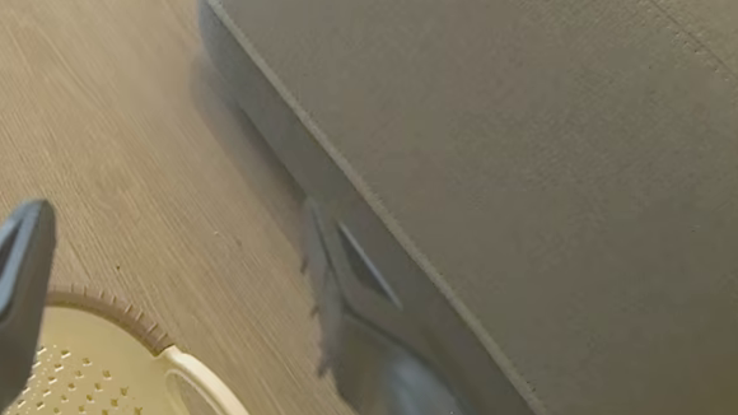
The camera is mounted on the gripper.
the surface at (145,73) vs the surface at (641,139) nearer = the surface at (641,139)
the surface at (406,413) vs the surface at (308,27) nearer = the surface at (406,413)
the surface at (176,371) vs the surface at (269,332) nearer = the surface at (176,371)
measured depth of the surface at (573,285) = 44.3 centimetres
